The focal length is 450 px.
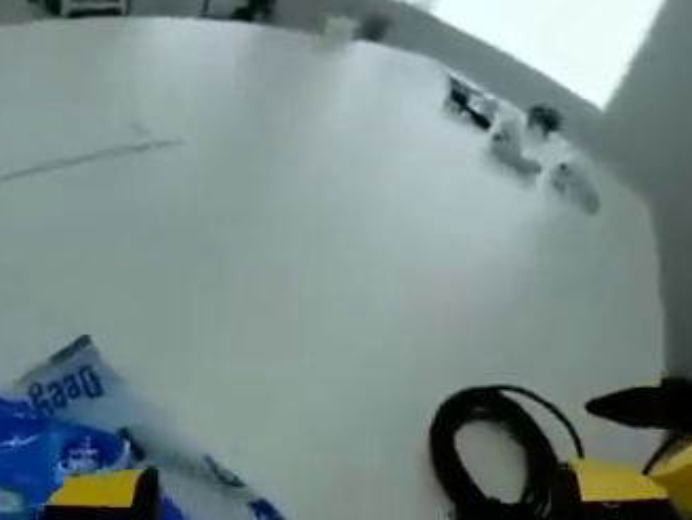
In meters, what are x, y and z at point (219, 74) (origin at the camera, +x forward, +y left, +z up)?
(0.642, 0.197, 0.293)

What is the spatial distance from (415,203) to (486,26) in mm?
2094

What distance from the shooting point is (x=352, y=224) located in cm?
41.9

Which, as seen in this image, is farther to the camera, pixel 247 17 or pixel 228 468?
pixel 247 17

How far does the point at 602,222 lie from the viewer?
82.8 centimetres

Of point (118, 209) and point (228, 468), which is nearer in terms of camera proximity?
point (228, 468)

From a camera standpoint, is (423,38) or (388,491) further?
(423,38)

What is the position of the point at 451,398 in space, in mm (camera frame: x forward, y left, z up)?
(277, -69, -90)

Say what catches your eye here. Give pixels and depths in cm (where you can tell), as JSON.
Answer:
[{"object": "white worktop", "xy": [257, 205], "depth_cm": 38.8}, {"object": "coiled black cable", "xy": [499, 460]}]

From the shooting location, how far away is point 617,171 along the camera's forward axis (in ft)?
6.334

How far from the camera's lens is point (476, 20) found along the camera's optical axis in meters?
2.108

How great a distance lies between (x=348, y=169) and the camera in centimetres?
51.5

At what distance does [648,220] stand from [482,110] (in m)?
0.620

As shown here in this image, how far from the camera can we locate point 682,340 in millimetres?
1896

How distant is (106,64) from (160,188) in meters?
0.356

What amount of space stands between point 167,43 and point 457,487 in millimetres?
821

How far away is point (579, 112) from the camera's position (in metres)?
1.960

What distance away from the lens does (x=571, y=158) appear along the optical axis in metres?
1.234
